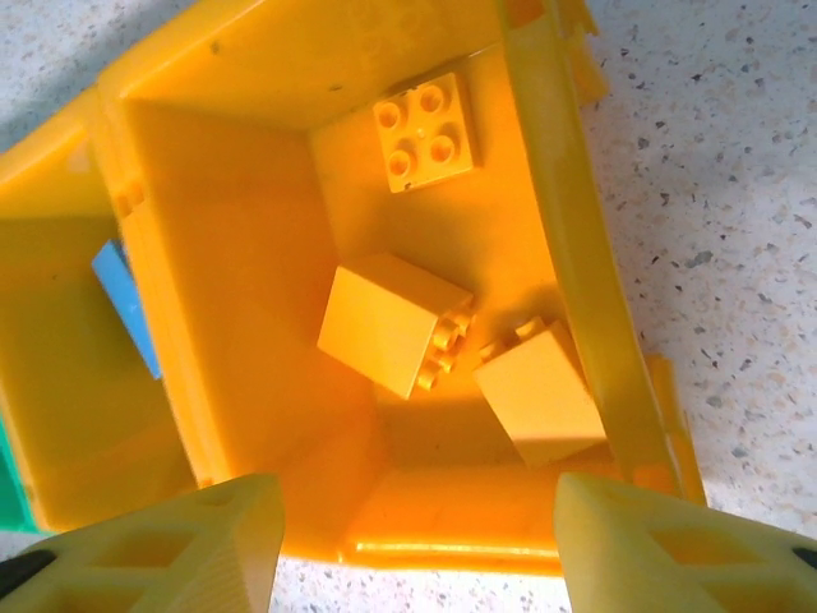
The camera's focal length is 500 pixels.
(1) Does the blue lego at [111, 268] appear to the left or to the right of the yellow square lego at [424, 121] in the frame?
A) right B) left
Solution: B
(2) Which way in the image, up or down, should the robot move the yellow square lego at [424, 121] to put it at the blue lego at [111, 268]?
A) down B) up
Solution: A
